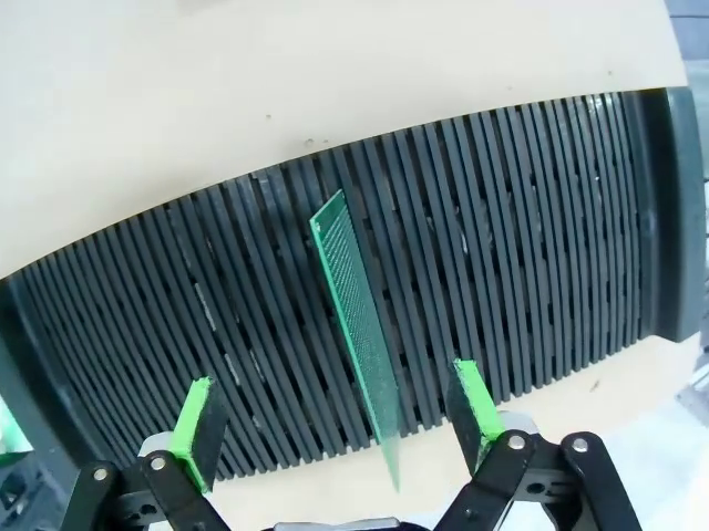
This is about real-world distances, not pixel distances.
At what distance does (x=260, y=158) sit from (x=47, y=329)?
0.168m

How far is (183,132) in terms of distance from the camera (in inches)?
7.61

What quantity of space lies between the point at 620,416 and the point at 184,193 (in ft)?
1.244

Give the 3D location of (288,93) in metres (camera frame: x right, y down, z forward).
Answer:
(-0.036, -0.096, 0.194)

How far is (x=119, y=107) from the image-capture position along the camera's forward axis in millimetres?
184

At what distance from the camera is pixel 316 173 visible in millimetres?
189

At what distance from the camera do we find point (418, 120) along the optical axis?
205 millimetres

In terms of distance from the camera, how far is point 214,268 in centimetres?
19.4

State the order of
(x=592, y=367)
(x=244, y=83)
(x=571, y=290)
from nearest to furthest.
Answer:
(x=244, y=83) < (x=571, y=290) < (x=592, y=367)

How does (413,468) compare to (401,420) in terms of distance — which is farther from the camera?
(413,468)

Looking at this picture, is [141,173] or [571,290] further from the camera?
[571,290]

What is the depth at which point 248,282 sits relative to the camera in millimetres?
197

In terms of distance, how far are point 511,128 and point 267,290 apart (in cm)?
15.3

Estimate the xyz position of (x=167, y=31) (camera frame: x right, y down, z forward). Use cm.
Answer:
(-10.6, -13.6, 17.6)

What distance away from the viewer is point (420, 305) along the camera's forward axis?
8.41 inches

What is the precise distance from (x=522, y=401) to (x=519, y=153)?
17.2cm

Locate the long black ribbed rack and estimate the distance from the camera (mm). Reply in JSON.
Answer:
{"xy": [532, 232], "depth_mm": 204}

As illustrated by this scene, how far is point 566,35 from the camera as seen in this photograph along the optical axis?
7.71 inches
